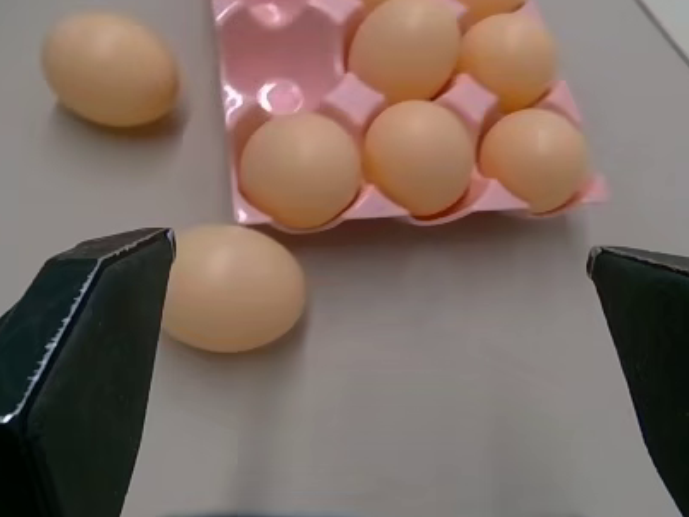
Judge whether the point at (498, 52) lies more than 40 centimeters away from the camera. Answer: Nope.
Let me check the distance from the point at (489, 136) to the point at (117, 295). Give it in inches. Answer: Approx. 7.5 inches.
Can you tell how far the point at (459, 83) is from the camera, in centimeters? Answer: Approx. 25.2 centimeters.
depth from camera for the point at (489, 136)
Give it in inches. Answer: Approx. 9.6 inches.
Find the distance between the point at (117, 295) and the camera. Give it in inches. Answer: Approx. 3.0 inches.
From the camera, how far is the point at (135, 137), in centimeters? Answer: Approx. 24.9 centimeters.
